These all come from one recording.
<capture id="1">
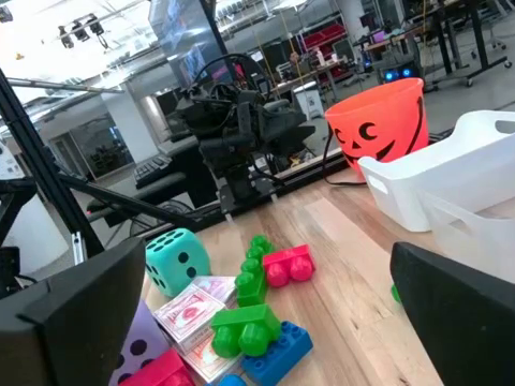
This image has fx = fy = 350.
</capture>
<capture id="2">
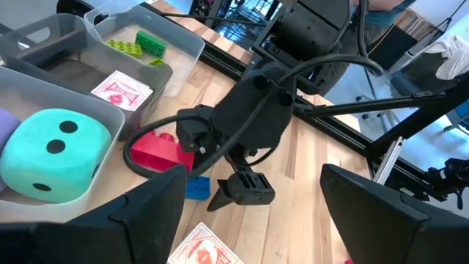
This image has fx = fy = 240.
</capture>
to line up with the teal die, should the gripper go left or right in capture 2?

left

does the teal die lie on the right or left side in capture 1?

left

